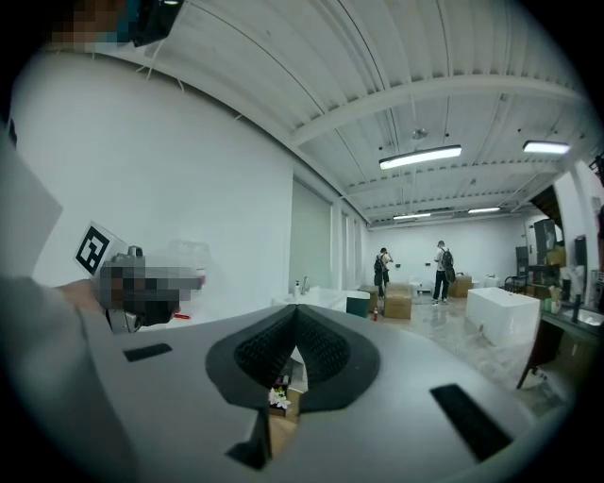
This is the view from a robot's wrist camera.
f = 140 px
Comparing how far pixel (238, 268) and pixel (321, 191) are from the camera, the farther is pixel (321, 191).
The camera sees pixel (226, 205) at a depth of 1.2 m.
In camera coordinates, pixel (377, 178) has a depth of 2.7 m.
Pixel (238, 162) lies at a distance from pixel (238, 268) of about 1.0 m.
